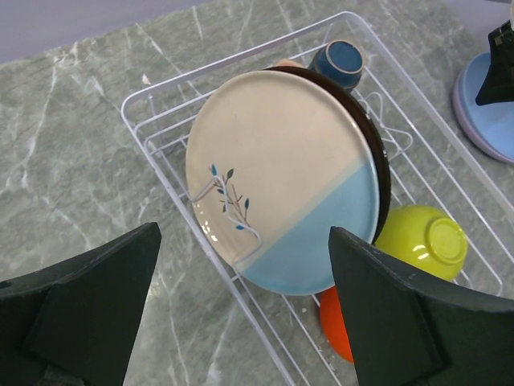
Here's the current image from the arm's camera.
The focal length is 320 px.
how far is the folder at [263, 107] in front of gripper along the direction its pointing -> I don't see the folder anywhere in the frame.
Does reaching the dark-blue mug at [338, 63] mean moving the hand left or right? -> Should be right.
Point to a large plate, then give the depth in cm. -> [281, 186], 28.3 centimeters
